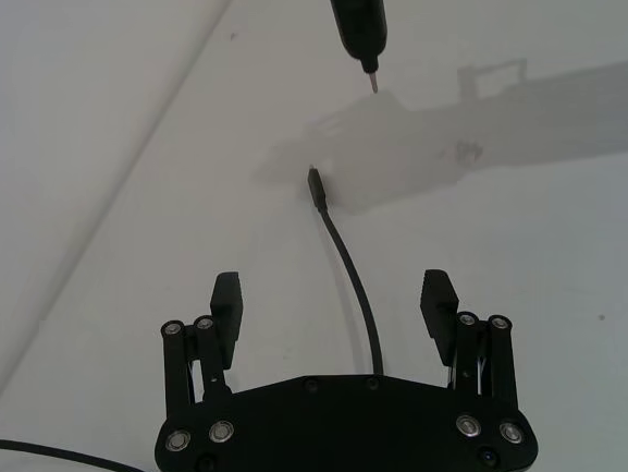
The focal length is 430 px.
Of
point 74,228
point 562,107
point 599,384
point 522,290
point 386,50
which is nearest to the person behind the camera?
point 599,384

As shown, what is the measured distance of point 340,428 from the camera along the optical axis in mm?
98

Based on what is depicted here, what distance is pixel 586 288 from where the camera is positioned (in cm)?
21.5

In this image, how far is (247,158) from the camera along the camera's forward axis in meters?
0.348

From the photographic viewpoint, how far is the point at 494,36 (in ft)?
1.052

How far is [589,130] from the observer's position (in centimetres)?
25.8

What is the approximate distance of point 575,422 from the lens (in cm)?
18.9

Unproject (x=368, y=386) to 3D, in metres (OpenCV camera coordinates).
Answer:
(0.014, 0.038, 0.109)

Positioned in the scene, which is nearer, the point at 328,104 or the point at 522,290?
the point at 522,290

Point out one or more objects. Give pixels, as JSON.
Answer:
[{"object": "data cable", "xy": [351, 269]}]

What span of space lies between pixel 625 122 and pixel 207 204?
29.0 centimetres

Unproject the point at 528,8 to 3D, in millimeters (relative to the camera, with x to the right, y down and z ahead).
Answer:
(165, -176, 326)

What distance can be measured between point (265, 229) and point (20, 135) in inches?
8.53

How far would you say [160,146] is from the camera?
40.3 centimetres

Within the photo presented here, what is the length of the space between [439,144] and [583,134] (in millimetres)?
86

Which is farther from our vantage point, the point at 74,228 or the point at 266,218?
the point at 74,228

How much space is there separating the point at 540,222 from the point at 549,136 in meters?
0.063

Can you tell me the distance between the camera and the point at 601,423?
0.611 ft
